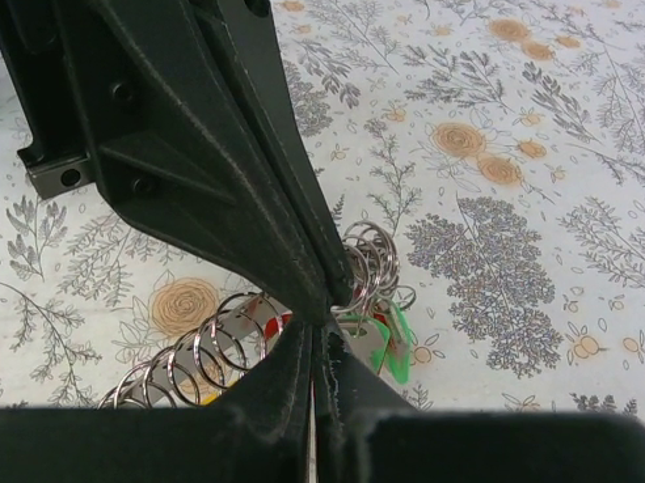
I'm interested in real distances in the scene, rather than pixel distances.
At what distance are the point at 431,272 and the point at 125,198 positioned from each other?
0.660 ft

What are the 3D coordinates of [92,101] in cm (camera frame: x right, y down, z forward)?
(-6.1, -3.7, 13.6)

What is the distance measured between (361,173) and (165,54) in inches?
10.00

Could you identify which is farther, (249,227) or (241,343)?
(241,343)

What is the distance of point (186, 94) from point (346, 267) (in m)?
0.056

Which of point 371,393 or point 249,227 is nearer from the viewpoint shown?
point 371,393

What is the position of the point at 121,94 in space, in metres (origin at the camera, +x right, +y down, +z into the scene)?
(-0.055, -0.040, 0.139)

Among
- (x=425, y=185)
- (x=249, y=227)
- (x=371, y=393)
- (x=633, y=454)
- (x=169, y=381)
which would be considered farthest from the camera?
(x=425, y=185)

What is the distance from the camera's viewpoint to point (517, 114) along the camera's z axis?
41.4 centimetres

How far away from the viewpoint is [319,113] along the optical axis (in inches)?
15.83

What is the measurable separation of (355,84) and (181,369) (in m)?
0.280

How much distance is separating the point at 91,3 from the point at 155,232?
0.204 feet

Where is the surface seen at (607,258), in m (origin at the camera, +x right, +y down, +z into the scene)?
(0.180, 0.011, 0.324)

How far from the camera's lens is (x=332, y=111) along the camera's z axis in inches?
15.90

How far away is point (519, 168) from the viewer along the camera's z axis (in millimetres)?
374

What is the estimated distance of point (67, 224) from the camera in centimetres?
32.0

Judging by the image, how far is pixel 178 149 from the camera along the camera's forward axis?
0.139 m

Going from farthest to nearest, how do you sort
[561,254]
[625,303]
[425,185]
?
[425,185] > [561,254] > [625,303]

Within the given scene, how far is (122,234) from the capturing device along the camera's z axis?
0.317m

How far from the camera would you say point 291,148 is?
12.7 cm

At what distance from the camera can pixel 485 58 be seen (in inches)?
18.24

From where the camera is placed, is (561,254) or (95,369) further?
(561,254)

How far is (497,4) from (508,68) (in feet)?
0.385
